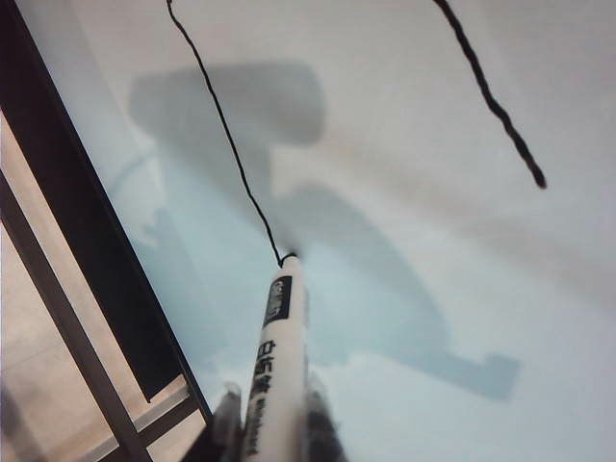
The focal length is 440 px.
**Question:** How far is point [379, 89] from where the picture was taken (inches)? Just the number.
**Answer:** 5.3

**Question:** Check whether the distance from the camera to point [512, 289] exceeds 10 inches. Write 1 for yes and 0 for no.
**Answer:** 0

**Question:** Do you think point [60, 195] or point [305, 194] is closer to the camera?
**Answer:** point [305, 194]

**Question:** Which is nearer to us in this shot, point [58, 303] or point [64, 244]?
**Answer:** point [64, 244]

